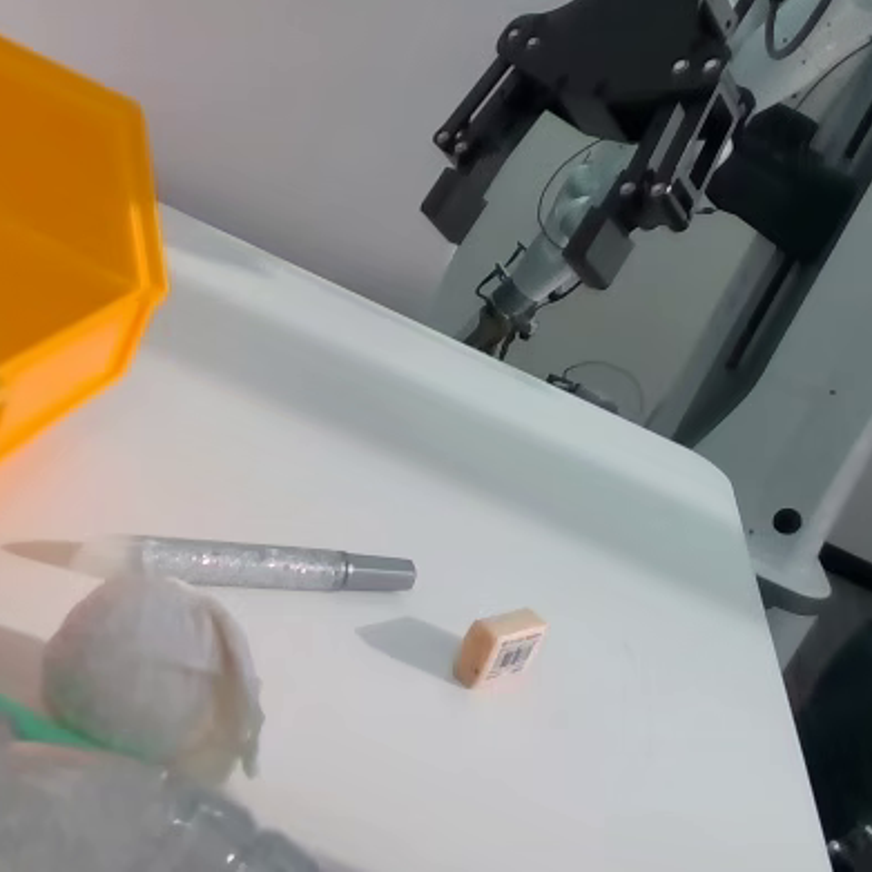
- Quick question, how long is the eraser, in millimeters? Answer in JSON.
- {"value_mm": 36}
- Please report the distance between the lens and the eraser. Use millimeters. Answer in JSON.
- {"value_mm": 463}
